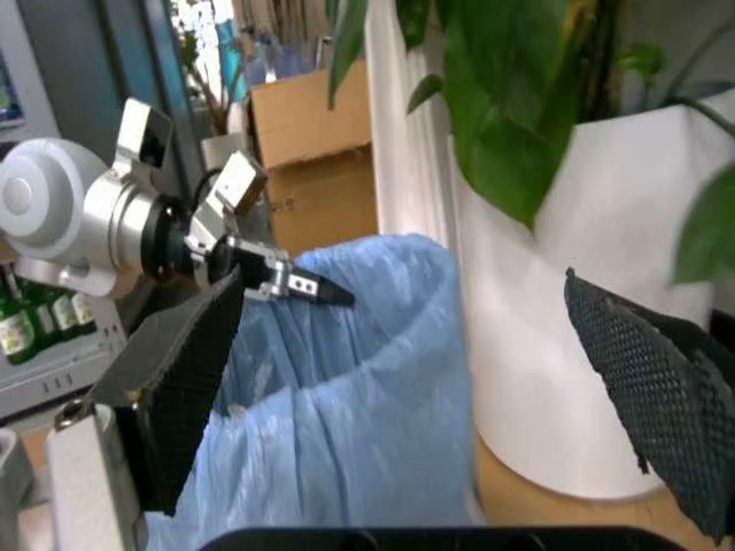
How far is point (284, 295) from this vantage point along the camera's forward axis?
348mm

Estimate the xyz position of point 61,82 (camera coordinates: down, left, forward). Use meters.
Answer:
(-0.433, 0.900, 1.082)

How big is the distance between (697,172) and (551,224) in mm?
152

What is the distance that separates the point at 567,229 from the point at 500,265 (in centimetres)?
10.1

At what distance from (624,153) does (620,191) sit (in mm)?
32

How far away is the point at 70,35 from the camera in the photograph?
1.188 metres

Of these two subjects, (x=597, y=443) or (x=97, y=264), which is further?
(x=597, y=443)

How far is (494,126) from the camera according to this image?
39.9cm

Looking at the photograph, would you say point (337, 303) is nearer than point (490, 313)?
Yes

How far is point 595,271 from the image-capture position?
0.453m

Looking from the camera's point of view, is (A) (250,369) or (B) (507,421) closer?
(A) (250,369)

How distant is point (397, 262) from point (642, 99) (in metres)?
0.325

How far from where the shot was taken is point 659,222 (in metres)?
0.424

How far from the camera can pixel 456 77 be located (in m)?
0.414

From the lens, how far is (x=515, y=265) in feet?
1.672

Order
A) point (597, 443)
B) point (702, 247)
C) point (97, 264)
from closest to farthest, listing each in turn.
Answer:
point (702, 247) → point (97, 264) → point (597, 443)

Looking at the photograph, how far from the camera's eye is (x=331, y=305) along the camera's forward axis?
0.366m

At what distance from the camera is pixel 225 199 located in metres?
0.340

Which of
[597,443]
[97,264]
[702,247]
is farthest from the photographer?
[597,443]

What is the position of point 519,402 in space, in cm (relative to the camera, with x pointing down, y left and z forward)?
(14.2, -23.3, 55.9)

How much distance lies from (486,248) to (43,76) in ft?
3.935

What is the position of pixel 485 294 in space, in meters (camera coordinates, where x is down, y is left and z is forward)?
(0.020, -0.185, 0.572)

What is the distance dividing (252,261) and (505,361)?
15.86 inches
